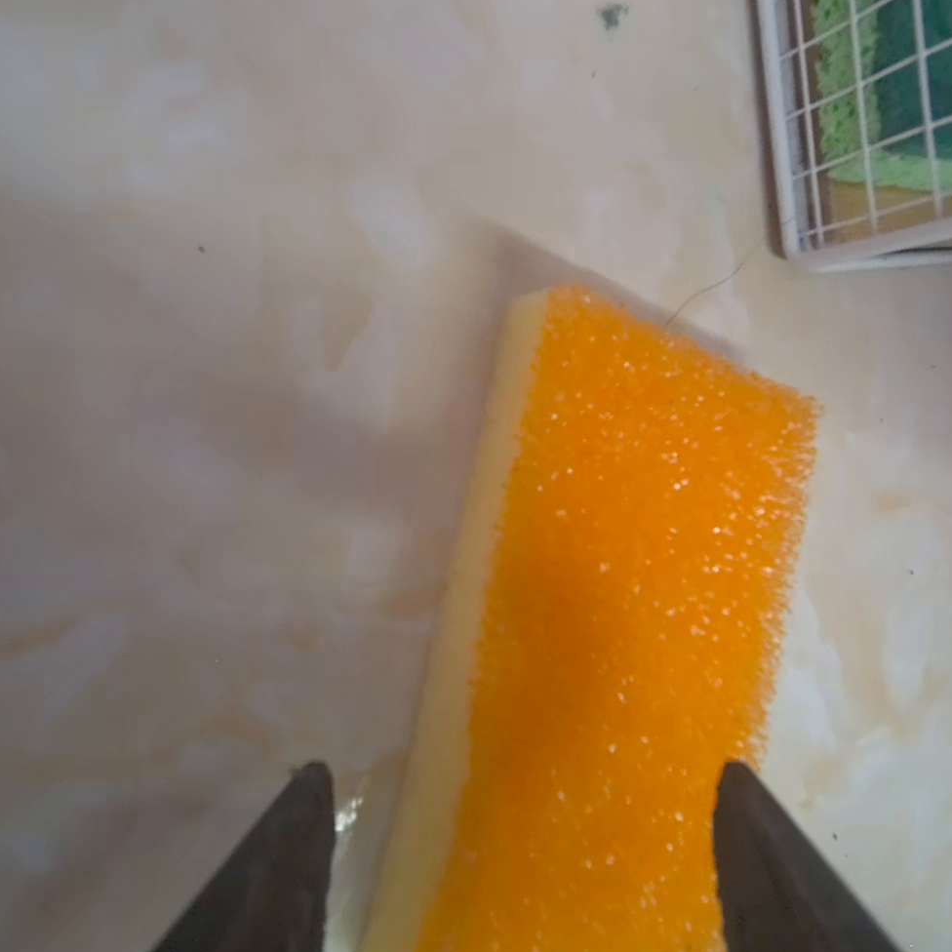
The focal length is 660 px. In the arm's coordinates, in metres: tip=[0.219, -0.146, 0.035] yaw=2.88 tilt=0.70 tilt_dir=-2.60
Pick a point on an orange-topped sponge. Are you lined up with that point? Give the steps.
Orange-topped sponge: pixel (612, 623)
Going straight down, the gripper lands at: (474, 767)
Offset right in the picture ≈ 0.025 m
Offset up in the picture ≈ 0.018 m
Picture right, in the arm's axes = (cos(yaw), sin(yaw)) = (cos(2.88), sin(2.88)) = (-0.966, 0.259)
Picture up, in the arm's axes = (-sin(yaw), cos(yaw)) = (-0.259, -0.966)
Move = offset right × picture right + offset up × picture up = 0.025 × (-0.966, 0.259) + 0.018 × (-0.259, -0.966) = (-0.029, -0.011) m
Target = tip + move = (0.219, -0.146) + (-0.029, -0.011) = (0.190, -0.157) m
Length of the move = √((-0.029)² + (-0.011)²) = 0.031 m
Lined up (within 0.02 m)? 0.031 ≥ 0.02, so no
